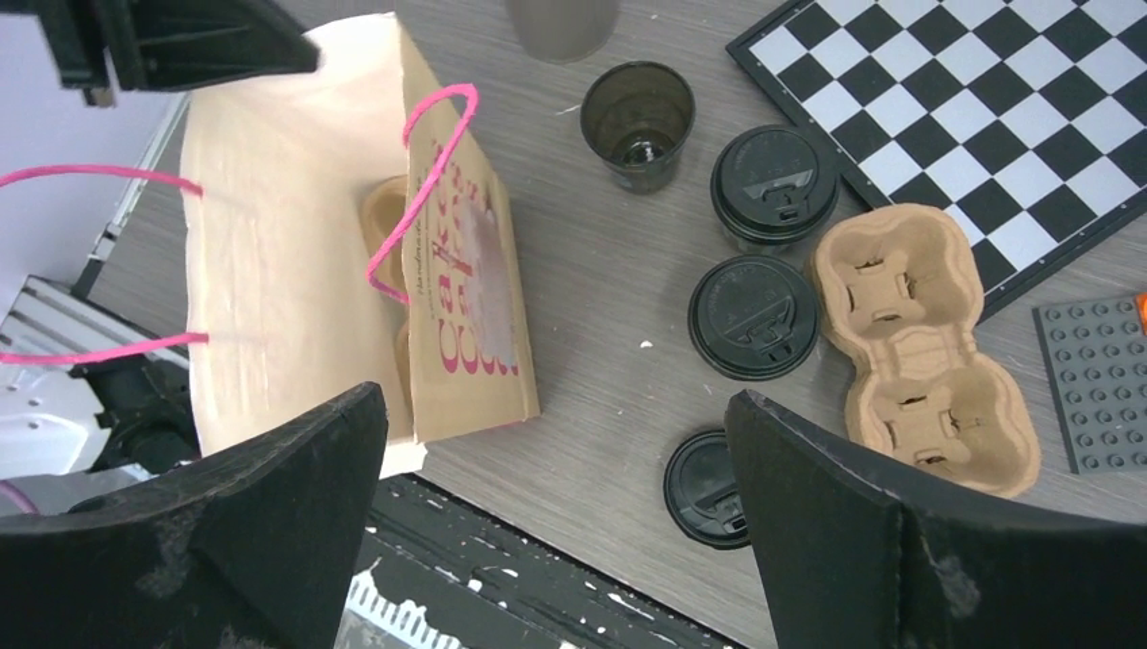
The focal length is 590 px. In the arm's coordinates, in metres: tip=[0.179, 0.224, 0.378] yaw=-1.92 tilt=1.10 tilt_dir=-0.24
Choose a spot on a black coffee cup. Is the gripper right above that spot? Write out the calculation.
Black coffee cup: pixel (774, 188)
Where the gripper would land: (651, 442)
Gap right in the image ≈ 0.100 m
Gap up in the image ≈ 0.175 m
Image right, in the arm's axes = (cos(yaw), sin(yaw)) = (cos(-1.92), sin(-1.92)) = (-0.342, -0.940)
Image up, in the arm's axes = (-sin(yaw), cos(yaw)) = (0.940, -0.342)
Move = gap right × image right + gap up × image up = 0.100 × (-0.342, -0.940) + 0.175 × (0.940, -0.342) = (0.130, -0.154) m
Target = tip + move = (0.179, 0.224) + (0.130, -0.154) = (0.309, 0.070) m
Length of the move = √(0.130² + (-0.154)²) = 0.202 m
Lined up (within 0.02 m)? 0.202 ≥ 0.02, so no
